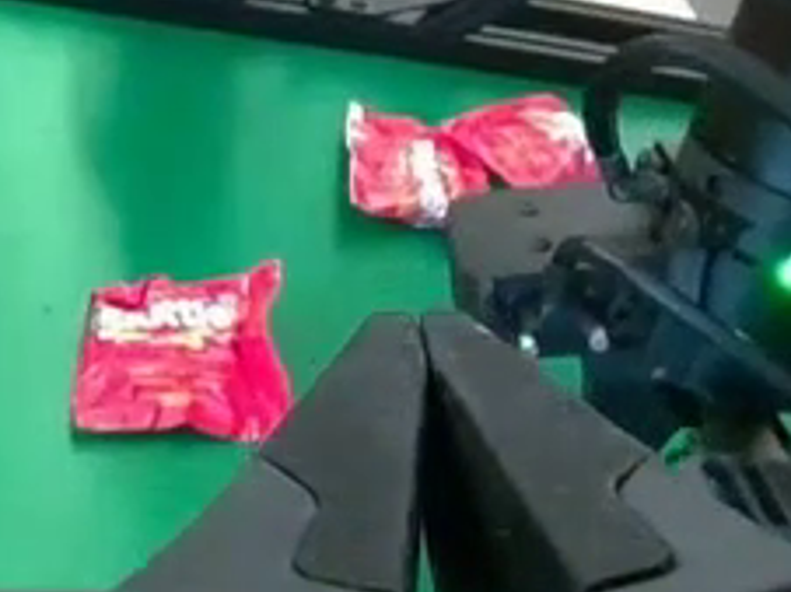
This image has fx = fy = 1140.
### Need depth of the red packet @ x=180, y=369 from the camera. [cm] Roughly is fine.
40

### Is the red packet @ x=180, y=369's width bigger than 16 cm?
No

